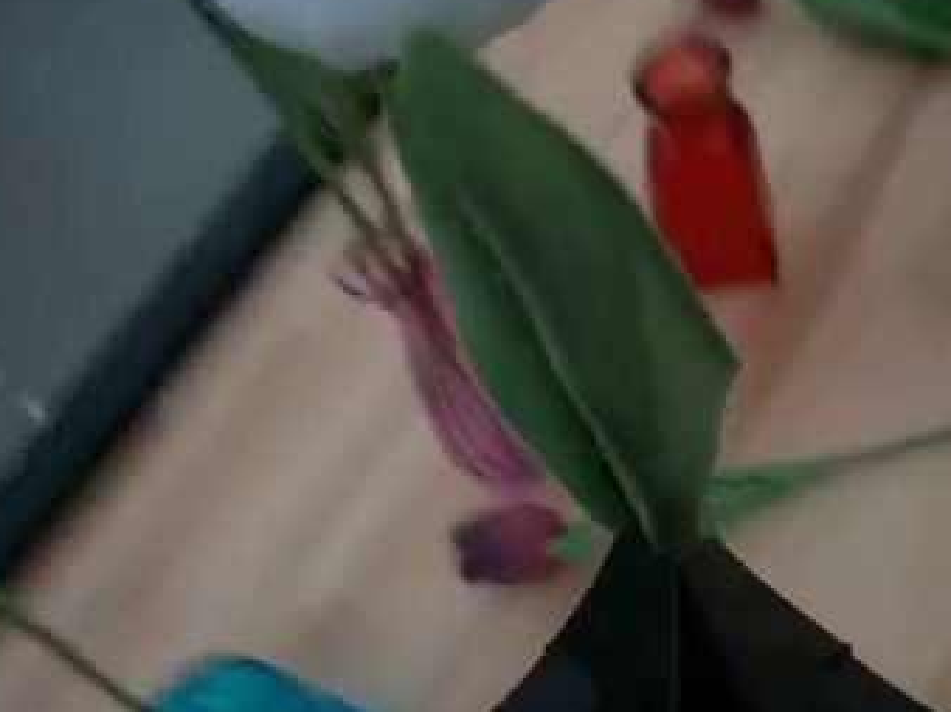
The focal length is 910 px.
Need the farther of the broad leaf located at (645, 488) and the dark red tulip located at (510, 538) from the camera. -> the dark red tulip
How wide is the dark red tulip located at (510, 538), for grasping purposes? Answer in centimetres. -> approx. 4.2 centimetres
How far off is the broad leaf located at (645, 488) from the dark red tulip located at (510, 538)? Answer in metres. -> approx. 0.272 metres
